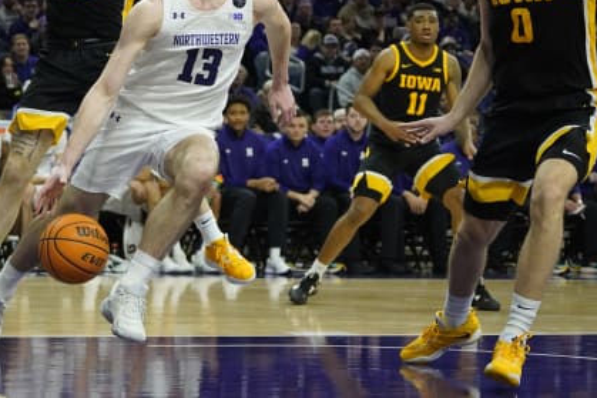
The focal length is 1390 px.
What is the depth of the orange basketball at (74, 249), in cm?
510.5
